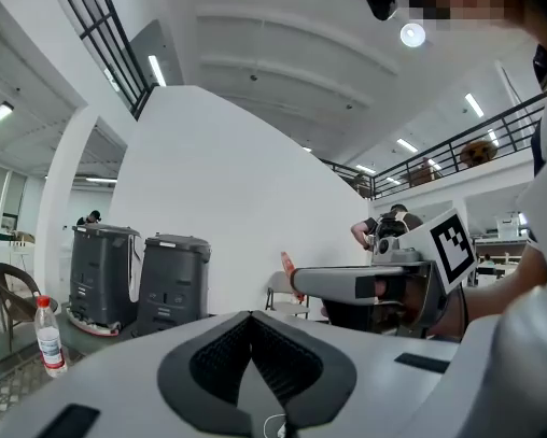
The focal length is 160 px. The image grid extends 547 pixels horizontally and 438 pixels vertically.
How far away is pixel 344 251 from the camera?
2.39 meters

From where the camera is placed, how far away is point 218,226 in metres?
1.94

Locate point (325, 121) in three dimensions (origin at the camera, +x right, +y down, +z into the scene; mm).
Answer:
(2047, -3706, 5737)

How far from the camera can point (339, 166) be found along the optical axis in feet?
14.99

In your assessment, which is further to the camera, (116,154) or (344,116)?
(344,116)

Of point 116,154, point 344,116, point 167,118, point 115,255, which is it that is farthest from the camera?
point 344,116

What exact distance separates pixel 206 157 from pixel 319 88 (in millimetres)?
4723

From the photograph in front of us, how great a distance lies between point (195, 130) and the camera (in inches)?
81.14

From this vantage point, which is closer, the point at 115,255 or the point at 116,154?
the point at 115,255

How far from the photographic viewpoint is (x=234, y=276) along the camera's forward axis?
1898 mm

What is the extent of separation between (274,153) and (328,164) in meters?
2.79

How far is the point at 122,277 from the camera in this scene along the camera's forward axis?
1.08 m

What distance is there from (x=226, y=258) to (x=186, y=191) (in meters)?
1.02

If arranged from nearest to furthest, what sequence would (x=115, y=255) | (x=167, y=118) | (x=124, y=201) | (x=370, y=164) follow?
1. (x=115, y=255)
2. (x=124, y=201)
3. (x=167, y=118)
4. (x=370, y=164)

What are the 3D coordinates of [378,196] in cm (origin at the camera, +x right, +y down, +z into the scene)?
(371.9, -83.4, 541.6)

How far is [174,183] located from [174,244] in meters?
1.18

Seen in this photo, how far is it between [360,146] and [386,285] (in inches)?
300.66

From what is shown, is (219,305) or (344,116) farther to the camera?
(344,116)

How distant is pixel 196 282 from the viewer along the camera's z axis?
3.793 feet

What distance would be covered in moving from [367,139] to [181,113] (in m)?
6.40

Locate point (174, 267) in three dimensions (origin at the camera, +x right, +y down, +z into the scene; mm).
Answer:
(-760, 374, 1081)

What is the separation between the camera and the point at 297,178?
234.7 cm

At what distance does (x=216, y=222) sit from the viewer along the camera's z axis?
6.392ft
